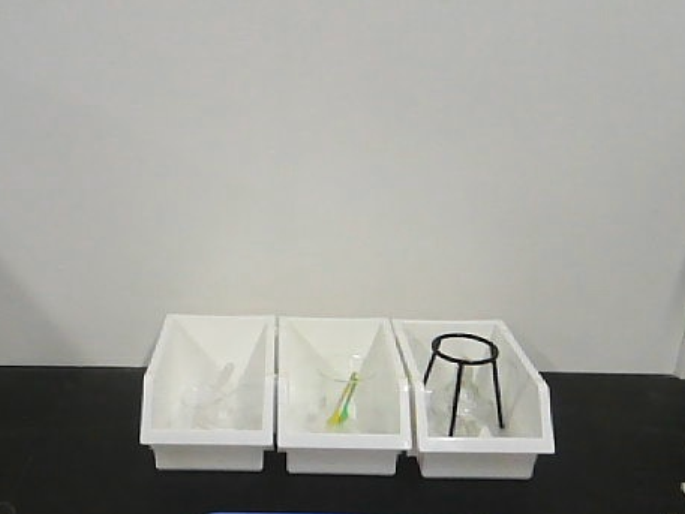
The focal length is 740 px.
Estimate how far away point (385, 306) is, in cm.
110.5
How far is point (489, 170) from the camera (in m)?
1.028
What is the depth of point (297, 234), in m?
1.070
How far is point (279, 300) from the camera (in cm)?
111.1
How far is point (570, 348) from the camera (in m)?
1.139
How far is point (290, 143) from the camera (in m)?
1.015
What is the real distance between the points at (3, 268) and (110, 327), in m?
0.177
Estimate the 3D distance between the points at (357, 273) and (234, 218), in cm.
19.7
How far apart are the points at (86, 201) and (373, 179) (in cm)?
40.9
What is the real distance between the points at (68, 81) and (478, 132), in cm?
56.1
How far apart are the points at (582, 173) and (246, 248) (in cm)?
48.4
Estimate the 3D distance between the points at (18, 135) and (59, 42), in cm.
14.0
